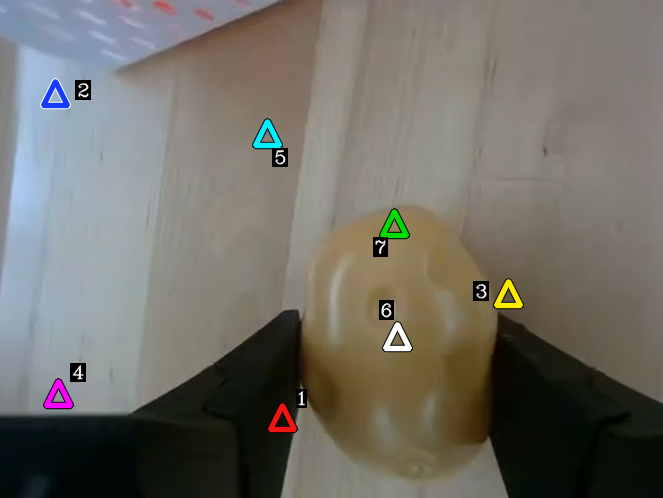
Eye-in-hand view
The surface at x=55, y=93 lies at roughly 151 mm from the camera.
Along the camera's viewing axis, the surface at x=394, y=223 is 87 mm out.
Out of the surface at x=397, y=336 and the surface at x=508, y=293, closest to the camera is the surface at x=397, y=336.
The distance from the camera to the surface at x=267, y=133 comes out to 124 mm.
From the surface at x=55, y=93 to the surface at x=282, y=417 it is 135 mm.
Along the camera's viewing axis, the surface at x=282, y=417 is 82 mm out.
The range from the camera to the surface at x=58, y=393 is 148 mm.
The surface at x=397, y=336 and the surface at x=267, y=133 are 71 mm apart.
